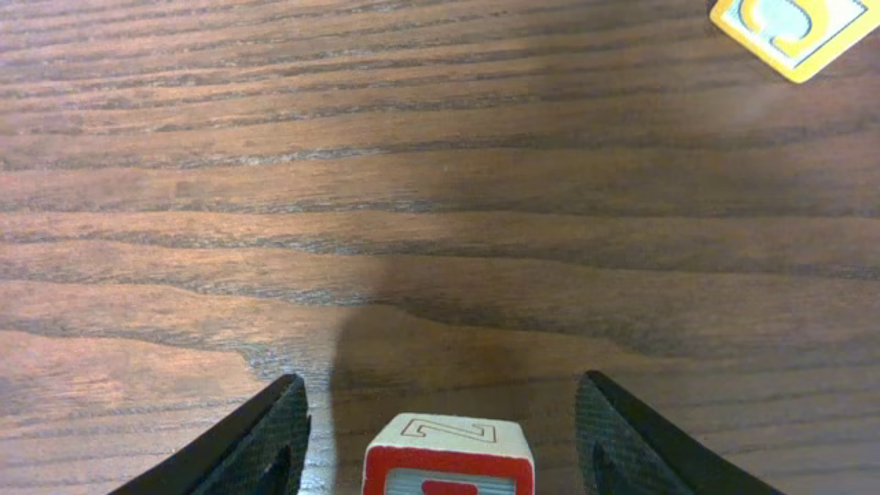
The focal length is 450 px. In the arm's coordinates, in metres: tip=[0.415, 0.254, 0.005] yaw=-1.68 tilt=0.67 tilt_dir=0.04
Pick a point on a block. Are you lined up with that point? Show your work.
Block: pixel (435, 454)
Where the gripper would land if lowered straight down: (435, 409)
Offset right in the picture ≈ 0.002 m
Offset up in the picture ≈ -0.006 m
Picture right, in the arm's axes = (cos(yaw), sin(yaw)) = (cos(-1.68), sin(-1.68)) = (-0.109, -0.994)
Picture up, in the arm's axes = (-sin(yaw), cos(yaw)) = (0.994, -0.109)
Move = offset right × picture right + offset up × picture up = 0.002 × (-0.109, -0.994) + (-0.006) × (0.994, -0.109) = (-0.006, -0.001) m
New position = tip + move = (0.415, 0.254) + (-0.006, -0.001) = (0.409, 0.253) m
Length of the move = √((-0.006)² + (-0.001)²) = 0.006 m
Lined up (within 0.02 m)? 0.006 < 0.02, so yes
